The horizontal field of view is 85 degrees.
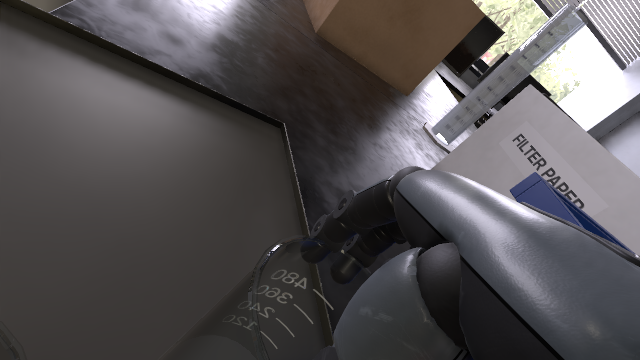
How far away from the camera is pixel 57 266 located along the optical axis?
23.8 cm

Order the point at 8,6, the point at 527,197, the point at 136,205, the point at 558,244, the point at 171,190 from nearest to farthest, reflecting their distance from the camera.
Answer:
1. the point at 558,244
2. the point at 527,197
3. the point at 136,205
4. the point at 171,190
5. the point at 8,6

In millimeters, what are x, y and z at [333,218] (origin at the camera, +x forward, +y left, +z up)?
(181, -7, -20)

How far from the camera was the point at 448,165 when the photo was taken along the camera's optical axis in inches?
33.44

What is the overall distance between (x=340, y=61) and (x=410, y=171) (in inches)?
39.32

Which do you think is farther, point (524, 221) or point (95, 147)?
point (95, 147)

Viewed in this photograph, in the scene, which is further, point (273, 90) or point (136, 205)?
point (273, 90)

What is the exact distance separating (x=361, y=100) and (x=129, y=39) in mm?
596

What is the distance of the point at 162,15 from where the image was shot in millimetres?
564

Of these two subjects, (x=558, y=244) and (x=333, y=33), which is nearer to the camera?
(x=558, y=244)

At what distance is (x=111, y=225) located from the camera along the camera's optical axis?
281 mm

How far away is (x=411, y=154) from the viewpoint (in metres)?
0.900

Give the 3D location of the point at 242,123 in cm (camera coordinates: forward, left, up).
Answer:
(49.8, 10.9, 8.0)

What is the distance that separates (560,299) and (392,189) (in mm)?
83

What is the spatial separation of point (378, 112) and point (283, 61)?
0.318 metres

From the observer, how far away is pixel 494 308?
64mm

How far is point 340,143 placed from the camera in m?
0.669

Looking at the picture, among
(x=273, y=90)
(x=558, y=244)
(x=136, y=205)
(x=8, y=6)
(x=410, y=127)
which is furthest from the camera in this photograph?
(x=410, y=127)

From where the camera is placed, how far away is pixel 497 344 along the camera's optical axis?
0.062m

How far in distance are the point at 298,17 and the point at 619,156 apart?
4480mm

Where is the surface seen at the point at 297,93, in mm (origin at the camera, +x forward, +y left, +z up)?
(698, 44, 171)

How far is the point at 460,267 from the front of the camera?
3.13 inches

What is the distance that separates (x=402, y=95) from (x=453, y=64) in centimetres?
94.6
